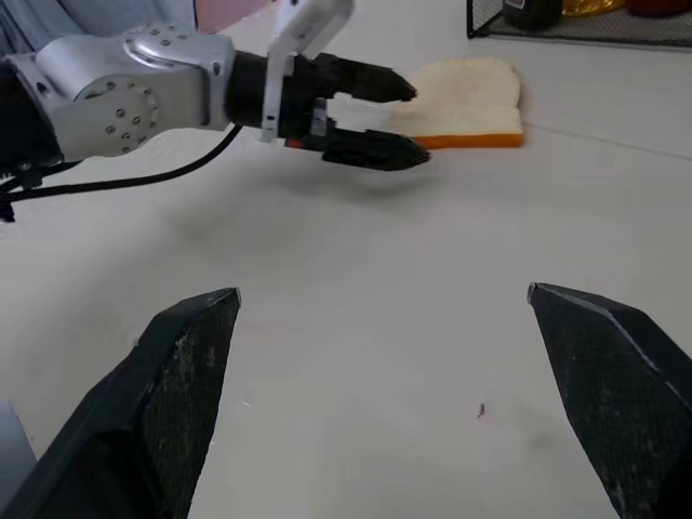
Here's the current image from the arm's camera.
What's the depth to the spot at pixel (281, 94)?
(A) 13 cm
(B) 27 cm
=> (B)
What's the depth to the spot at pixel (688, 360)?
(A) 14 cm
(B) 62 cm
(C) 6 cm
(D) 29 cm
=> (C)
What's the depth to the spot at pixel (224, 91)?
(A) 60 cm
(B) 13 cm
(C) 28 cm
(D) 132 cm
=> (C)
